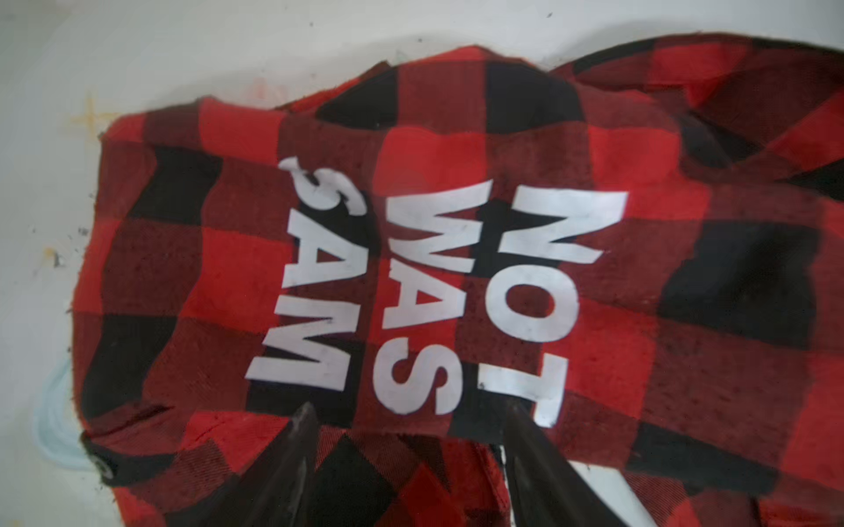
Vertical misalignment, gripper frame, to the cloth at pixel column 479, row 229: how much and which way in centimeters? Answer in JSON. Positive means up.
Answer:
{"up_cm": 4.5}
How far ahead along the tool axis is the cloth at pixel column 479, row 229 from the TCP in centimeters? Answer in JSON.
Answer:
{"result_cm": 4.4}
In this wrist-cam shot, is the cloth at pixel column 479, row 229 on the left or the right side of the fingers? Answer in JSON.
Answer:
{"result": "right"}
